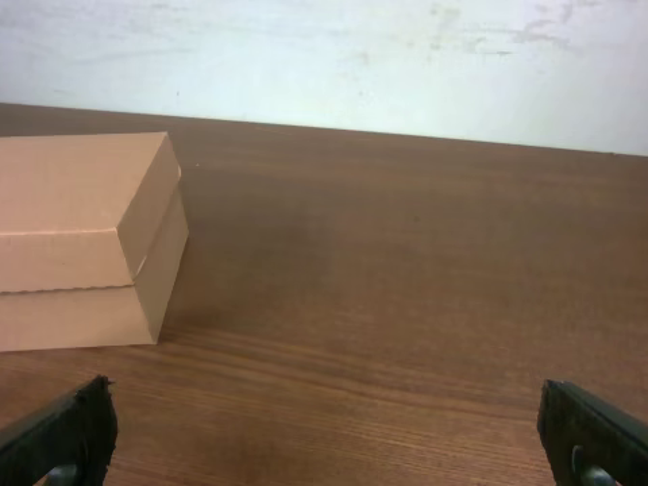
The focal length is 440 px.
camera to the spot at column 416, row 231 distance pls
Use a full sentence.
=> From where the picture was taken, the spot at column 416, row 231 is about 0.418 m away.
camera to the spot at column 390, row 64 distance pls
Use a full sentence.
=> From where the picture was taken, the spot at column 390, row 64 is about 0.551 m away.
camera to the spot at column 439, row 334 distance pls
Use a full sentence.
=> From where the picture was taken, the spot at column 439, row 334 is about 0.315 m away.
